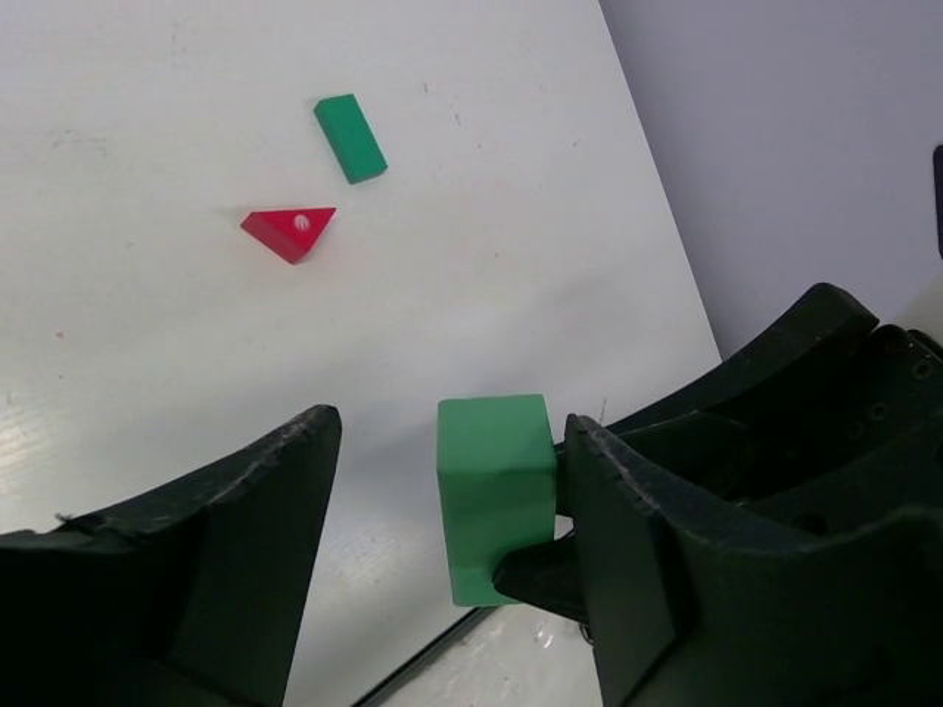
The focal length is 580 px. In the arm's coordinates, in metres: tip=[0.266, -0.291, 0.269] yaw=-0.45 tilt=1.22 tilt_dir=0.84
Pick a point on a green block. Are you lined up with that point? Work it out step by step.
Green block: at (495, 463)
Going straight down, the gripper lands at: (441, 424)
Gap right in the picture ~ 0.008 m
Gap up in the picture ~ -0.010 m
Picture right, in the arm's axes = (cos(yaw), sin(yaw)) = (cos(-0.45), sin(-0.45)) = (0.900, -0.435)
Picture up, in the arm's axes = (-sin(yaw), cos(yaw)) = (0.435, 0.900)
Move = gap right * picture right + gap up * picture up = 0.008 * (0.900, -0.435) + (-0.010) * (0.435, 0.900) = (0.003, -0.012) m
Target = tip + move = (0.266, -0.291) + (0.003, -0.012) = (0.269, -0.303) m
Distance to move = sqrt(0.003**2 + (-0.012)**2) = 0.012 m
Lined up (within 0.02 m)? 0.012 < 0.02, so yes
